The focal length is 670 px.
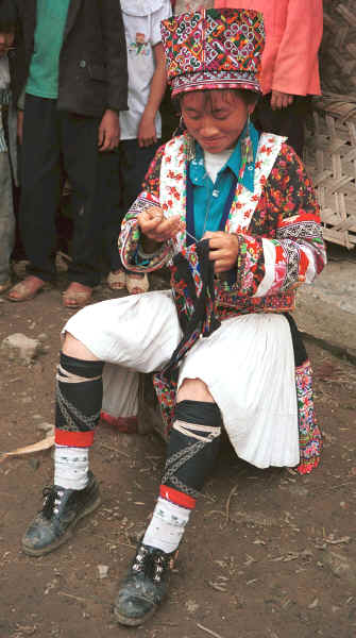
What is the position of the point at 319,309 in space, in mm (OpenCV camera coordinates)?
(783, -50, 3727)

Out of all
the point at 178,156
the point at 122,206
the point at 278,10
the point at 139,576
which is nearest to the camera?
the point at 139,576

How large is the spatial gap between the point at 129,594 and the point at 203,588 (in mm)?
250

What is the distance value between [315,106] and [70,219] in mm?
1901

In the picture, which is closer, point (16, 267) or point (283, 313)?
point (283, 313)

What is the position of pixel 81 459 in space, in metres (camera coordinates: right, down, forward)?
(-0.31, 0.45, 2.16)

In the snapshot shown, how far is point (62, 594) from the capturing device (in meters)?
1.98

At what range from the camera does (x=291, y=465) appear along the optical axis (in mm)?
2334

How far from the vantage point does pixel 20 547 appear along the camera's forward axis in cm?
216

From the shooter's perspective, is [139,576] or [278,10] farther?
[278,10]

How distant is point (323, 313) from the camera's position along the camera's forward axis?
370 cm

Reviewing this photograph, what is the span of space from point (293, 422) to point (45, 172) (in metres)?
2.42

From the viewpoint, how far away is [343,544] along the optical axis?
7.29 feet

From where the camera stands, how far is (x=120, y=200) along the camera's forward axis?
14.6ft

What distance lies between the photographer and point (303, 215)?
216 centimetres

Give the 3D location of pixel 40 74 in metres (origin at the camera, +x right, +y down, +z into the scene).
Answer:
(-0.78, -1.38, 3.81)

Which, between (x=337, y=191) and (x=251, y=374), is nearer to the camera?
(x=251, y=374)

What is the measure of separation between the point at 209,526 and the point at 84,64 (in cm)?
259

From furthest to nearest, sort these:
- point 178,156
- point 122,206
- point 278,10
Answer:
point 122,206, point 278,10, point 178,156

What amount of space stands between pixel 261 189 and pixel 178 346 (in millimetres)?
574

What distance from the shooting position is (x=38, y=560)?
2109 millimetres

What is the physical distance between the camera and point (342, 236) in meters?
3.89

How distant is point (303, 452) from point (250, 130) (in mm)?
1164
